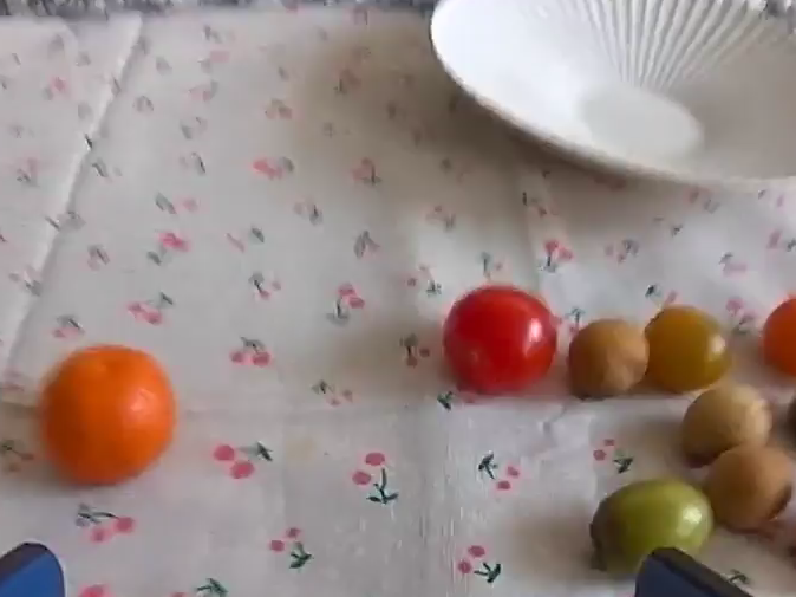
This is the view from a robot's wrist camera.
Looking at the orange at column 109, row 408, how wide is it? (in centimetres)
4.0
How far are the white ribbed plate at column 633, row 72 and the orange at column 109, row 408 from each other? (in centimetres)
33.5
